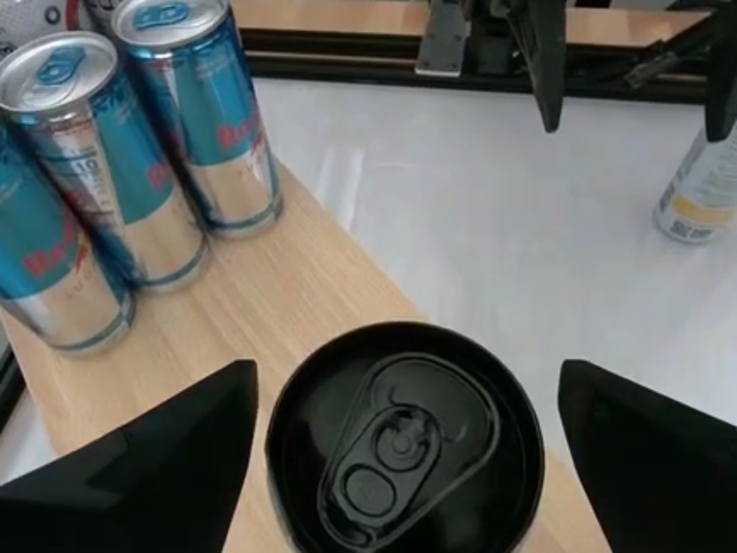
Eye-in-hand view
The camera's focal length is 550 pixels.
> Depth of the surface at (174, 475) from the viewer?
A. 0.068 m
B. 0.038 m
A
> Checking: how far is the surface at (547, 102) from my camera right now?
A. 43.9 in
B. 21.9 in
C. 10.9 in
C
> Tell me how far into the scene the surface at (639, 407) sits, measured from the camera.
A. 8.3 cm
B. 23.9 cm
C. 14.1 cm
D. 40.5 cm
A
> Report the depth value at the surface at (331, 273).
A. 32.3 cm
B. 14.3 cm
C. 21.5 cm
A
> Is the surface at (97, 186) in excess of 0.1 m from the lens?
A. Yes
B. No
A
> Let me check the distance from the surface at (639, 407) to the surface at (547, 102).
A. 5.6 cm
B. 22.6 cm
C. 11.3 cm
B
